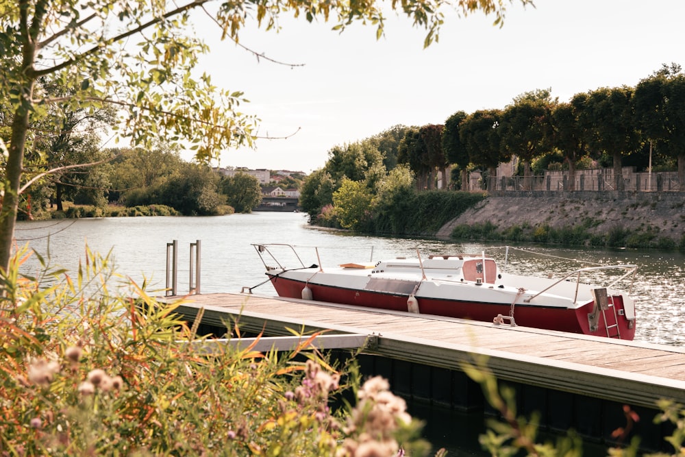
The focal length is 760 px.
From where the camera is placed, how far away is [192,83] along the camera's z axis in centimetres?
573

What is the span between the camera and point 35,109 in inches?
186

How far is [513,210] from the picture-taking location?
5544 centimetres

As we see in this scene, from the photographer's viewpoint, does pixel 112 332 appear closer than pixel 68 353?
No

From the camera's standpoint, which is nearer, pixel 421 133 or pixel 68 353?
pixel 68 353

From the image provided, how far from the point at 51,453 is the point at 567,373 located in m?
6.45

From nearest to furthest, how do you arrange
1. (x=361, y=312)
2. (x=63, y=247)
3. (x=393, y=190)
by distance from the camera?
1. (x=361, y=312)
2. (x=63, y=247)
3. (x=393, y=190)

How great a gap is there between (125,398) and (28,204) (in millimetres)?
2392

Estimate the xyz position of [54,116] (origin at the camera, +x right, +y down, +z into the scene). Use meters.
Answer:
(-2.48, -0.96, 6.55)

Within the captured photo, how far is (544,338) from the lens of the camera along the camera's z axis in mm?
10828

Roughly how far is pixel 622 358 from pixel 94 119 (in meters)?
6.70

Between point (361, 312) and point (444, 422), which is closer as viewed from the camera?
point (444, 422)

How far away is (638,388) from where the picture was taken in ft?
26.0

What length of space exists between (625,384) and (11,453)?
6.36 metres

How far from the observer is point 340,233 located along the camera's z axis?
64.6 m

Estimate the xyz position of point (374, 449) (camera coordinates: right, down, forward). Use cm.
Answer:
(8, 57, 197)

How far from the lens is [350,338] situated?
392 inches

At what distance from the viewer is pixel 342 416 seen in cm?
629

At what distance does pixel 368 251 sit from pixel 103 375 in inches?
1542

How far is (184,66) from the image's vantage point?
580 cm

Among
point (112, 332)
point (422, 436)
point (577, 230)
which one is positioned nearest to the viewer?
point (112, 332)

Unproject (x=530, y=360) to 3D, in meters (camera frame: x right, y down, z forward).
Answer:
(2.19, 1.53, 8.84)

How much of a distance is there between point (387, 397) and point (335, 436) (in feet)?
6.03
